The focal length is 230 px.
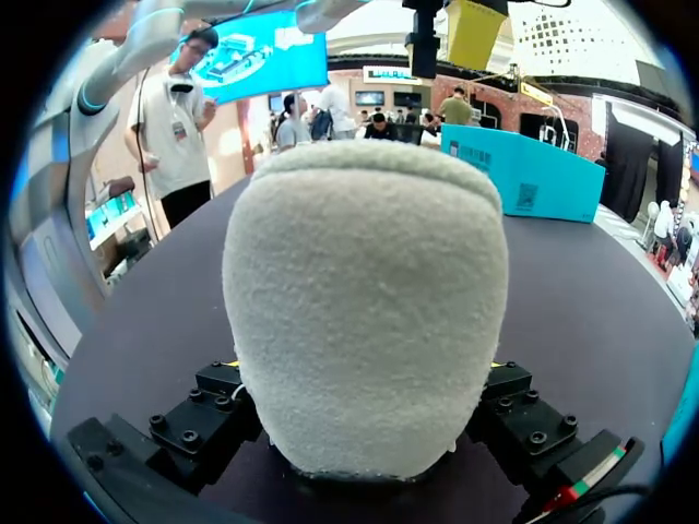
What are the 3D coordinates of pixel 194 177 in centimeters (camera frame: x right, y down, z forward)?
(-82.5, -44.4, 83.0)

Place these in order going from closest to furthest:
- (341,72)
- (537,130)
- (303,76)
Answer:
(303,76)
(537,130)
(341,72)

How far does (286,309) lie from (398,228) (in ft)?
0.09

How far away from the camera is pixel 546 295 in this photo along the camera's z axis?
172mm

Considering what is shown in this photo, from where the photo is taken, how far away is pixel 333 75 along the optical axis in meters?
4.53

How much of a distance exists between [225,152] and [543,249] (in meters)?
4.41

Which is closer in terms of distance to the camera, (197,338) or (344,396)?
(344,396)

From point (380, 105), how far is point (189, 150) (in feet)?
19.34

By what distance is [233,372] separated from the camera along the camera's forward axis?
0.07 metres

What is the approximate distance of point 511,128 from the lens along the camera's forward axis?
4439 millimetres

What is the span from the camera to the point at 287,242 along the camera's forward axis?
4.2 cm

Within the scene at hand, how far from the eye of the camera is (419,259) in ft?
0.14

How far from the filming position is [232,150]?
3298 mm

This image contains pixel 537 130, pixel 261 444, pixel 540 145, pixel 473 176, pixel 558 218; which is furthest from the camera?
pixel 537 130

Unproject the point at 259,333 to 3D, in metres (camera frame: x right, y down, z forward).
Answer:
(-0.024, 0.015, 0.047)

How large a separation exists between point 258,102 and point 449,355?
5109 millimetres

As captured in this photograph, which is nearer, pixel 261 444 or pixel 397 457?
pixel 397 457

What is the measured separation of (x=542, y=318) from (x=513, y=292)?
0.128 feet

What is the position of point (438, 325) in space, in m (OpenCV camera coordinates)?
(0.015, 0.012, 0.044)

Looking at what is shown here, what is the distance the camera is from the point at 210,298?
0.614ft

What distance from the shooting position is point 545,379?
0.350ft

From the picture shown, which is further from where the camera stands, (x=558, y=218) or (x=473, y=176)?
(x=558, y=218)
